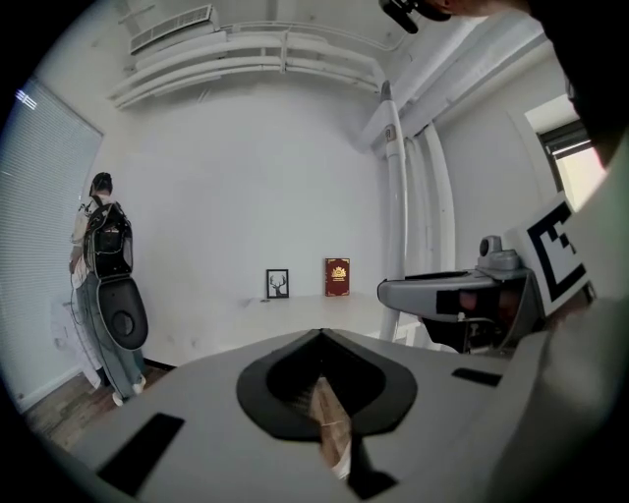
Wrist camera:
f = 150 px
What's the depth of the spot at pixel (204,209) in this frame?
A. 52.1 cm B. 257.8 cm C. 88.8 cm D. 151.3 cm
C.
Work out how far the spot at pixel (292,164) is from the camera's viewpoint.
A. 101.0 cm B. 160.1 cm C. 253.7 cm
A.
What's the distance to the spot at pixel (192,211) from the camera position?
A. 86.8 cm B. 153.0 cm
A.
